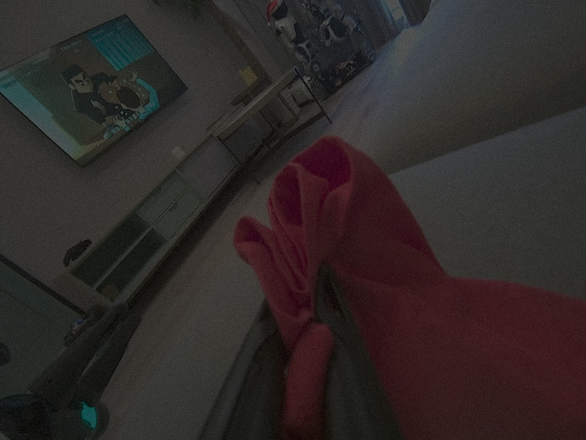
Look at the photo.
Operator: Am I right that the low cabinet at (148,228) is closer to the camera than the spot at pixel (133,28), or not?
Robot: yes
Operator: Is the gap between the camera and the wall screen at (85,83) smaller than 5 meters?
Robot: yes
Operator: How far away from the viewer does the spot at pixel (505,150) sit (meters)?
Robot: 0.32 meters
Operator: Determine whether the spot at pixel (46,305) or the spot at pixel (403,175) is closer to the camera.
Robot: the spot at pixel (403,175)
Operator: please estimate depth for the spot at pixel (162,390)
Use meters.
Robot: 0.42 meters
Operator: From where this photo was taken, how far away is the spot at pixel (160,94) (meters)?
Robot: 2.68 meters
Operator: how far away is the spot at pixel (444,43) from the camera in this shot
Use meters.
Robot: 0.77 meters
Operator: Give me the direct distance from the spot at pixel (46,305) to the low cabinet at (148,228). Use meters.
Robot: 0.86 meters
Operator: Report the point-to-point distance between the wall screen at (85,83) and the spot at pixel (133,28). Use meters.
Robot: 0.70 meters
